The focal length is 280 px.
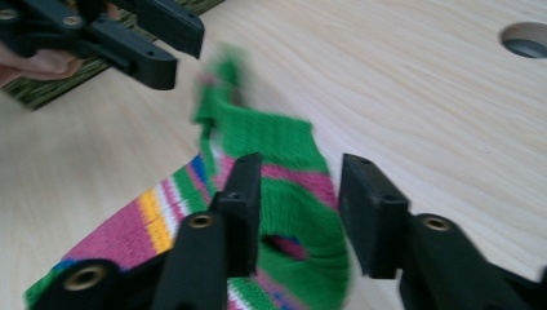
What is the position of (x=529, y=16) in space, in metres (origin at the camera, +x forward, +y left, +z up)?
(0.255, -0.233, 0.126)

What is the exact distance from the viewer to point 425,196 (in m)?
0.190

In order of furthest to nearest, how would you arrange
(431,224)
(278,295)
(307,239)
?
(278,295)
(307,239)
(431,224)

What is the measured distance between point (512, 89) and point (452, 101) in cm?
4.5

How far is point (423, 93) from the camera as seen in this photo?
233mm

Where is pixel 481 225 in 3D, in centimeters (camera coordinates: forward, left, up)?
(17.4, -13.1, -4.4)

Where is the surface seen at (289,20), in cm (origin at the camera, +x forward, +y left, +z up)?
(31.8, -1.9, 15.3)

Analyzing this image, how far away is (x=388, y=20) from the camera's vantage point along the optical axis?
28.7 cm

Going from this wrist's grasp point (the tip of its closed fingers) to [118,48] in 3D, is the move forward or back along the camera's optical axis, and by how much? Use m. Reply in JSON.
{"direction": "forward", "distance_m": 0.024}

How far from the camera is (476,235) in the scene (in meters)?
0.172

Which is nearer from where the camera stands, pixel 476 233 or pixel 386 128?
pixel 476 233

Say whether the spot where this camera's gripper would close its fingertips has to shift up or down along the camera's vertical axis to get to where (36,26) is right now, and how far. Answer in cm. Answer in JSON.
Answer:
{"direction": "up", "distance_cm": 6.8}

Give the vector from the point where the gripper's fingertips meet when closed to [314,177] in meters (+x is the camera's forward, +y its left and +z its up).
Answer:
(0.027, -0.012, -0.005)

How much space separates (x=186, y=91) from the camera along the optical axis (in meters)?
0.291

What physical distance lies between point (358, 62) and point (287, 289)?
209 mm

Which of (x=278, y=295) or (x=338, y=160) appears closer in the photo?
(x=278, y=295)

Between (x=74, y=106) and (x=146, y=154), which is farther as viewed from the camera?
(x=74, y=106)

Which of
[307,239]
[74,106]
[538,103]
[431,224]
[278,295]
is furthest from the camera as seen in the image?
[74,106]

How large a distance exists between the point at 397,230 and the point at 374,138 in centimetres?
16.5

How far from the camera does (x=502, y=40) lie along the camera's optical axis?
0.829ft

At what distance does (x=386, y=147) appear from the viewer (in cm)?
21.4

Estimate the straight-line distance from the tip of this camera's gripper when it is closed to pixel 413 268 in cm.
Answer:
5.8

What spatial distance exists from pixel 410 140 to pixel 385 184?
16.0 cm

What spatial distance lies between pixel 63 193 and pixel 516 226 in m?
0.349

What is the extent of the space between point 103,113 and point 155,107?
6.2 centimetres

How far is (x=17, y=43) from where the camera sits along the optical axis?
0.135 m

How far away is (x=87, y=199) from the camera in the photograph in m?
0.245
